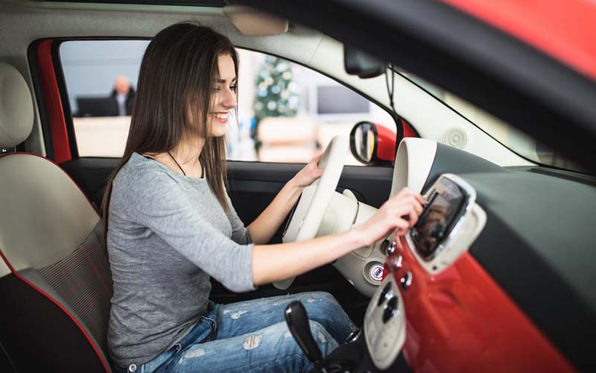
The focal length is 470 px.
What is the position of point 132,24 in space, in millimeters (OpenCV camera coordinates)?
(-620, -604, 1744)

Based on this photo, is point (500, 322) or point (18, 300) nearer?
point (500, 322)

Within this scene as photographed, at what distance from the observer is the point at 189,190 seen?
1185 mm

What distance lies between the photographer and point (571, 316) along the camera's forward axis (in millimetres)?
543

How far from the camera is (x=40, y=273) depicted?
1159mm

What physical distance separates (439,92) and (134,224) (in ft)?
2.60

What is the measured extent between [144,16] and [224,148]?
2.24 feet

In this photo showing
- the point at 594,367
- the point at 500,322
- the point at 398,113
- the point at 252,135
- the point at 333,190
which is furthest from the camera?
the point at 252,135

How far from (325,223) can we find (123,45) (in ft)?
29.5

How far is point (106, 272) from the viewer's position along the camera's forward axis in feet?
4.55

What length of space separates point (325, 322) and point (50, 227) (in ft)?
2.66

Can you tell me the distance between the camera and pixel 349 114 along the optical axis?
9492 millimetres

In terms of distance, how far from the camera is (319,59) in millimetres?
1754

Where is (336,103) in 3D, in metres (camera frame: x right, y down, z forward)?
(0.78, -1.69, 9.47)

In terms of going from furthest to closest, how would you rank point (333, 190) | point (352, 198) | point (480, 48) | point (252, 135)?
point (252, 135), point (352, 198), point (333, 190), point (480, 48)

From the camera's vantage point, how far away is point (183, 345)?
1.16 m

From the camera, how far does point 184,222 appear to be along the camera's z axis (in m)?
0.90

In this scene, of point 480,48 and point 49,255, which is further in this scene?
point 49,255

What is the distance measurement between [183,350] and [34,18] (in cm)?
136

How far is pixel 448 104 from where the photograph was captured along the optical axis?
1655mm

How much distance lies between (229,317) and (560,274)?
0.94 meters

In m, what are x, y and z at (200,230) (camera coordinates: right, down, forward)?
(-0.19, 0.08, 0.89)

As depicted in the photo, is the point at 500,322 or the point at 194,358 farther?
the point at 194,358
